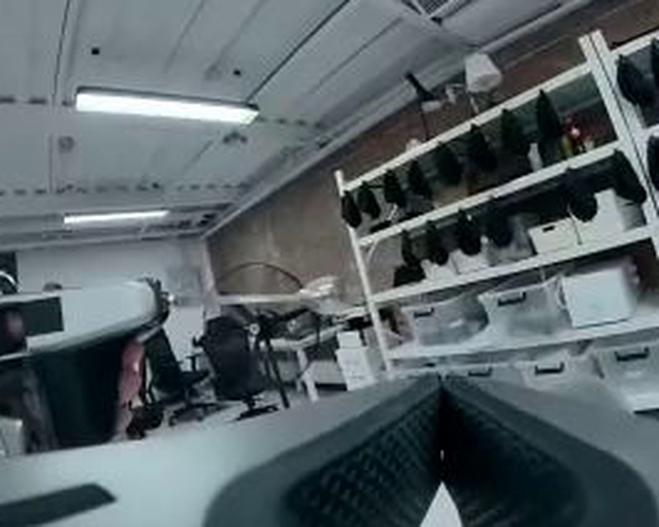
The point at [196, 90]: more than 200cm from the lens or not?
yes
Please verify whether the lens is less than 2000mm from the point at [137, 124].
no
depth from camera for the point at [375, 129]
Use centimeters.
approx. 373.0cm
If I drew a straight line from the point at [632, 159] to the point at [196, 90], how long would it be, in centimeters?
approx. 341.5cm
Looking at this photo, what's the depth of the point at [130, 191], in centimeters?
approx. 510.1cm
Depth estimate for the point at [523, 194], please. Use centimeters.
approx. 208.1cm
